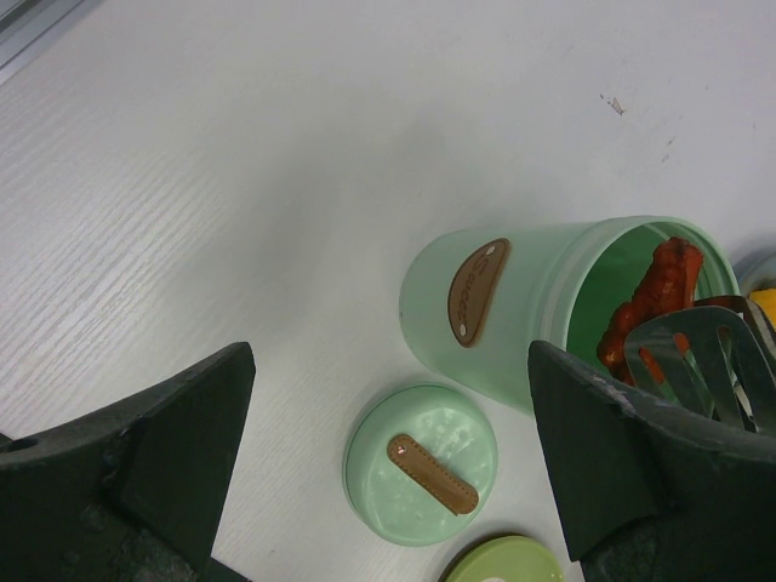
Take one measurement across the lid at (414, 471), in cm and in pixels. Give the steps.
Real size ~ 10.3 cm
Endpoints: (364, 522), (477, 409)
Size in pixels = sqrt((477 - 364)**2 + (522 - 409)**2) = 160 px
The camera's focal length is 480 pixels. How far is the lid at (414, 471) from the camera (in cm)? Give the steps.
Depth = focal length * real size / size in pixels = 480 * 10.3 / 160 = 30.9 cm
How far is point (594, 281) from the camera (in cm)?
25.2
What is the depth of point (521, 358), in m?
0.196
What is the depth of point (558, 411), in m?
0.120
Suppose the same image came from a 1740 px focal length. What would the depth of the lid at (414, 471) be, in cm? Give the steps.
Depth = focal length * real size / size in pixels = 1740 * 10.3 / 160 = 112.0 cm
